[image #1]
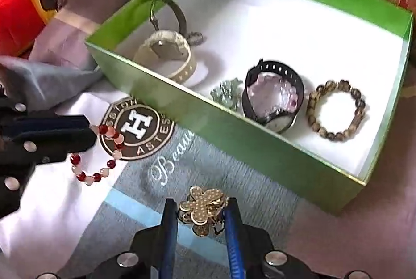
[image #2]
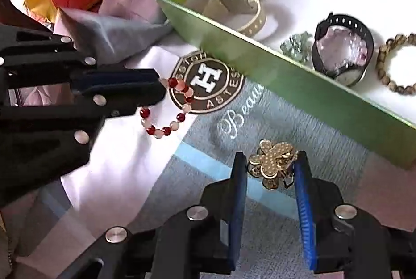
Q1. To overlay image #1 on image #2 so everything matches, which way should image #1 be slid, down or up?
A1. up

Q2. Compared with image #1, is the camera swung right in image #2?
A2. no

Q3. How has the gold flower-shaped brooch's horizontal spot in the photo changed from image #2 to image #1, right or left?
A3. left

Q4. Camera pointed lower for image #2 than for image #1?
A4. yes

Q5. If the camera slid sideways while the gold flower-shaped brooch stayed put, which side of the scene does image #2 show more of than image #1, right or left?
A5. left

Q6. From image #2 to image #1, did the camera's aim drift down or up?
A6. up

